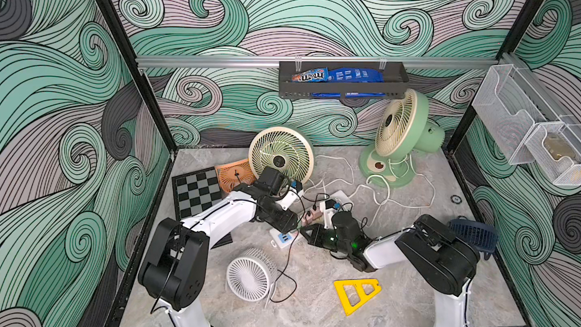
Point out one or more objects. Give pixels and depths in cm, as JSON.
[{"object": "blue candy packet", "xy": [343, 74], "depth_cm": 93.2}, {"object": "yellow triangle ruler", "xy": [364, 298], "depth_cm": 83.3}, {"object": "white round desk fan", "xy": [250, 277], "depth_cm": 78.7}, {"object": "white cable of round fan", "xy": [323, 184], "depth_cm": 109.8}, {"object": "green pedestal desk fan", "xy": [404, 132], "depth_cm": 88.0}]
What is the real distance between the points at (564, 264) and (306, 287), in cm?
67.4
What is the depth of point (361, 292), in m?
0.848
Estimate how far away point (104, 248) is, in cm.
85.1
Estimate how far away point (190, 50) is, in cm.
96.4
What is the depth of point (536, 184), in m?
0.846
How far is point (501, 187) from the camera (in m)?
0.983
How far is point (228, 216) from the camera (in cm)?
57.3
